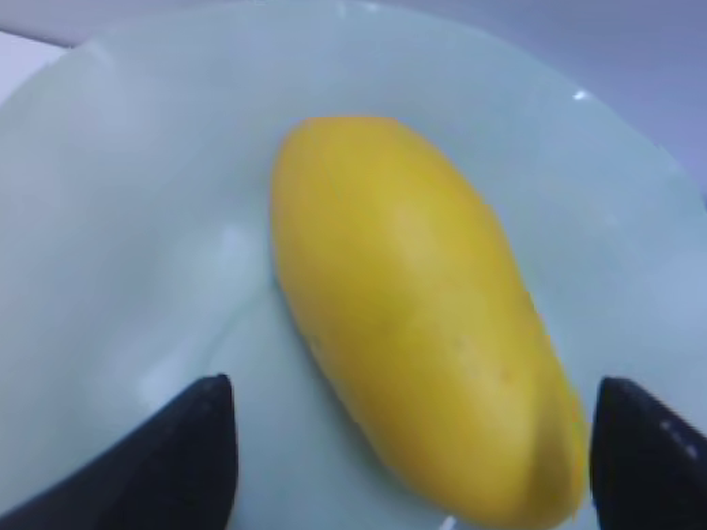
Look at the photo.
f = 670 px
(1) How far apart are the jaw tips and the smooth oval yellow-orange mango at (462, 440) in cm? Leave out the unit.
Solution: 1.6
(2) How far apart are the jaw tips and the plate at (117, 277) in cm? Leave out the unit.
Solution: 8.2
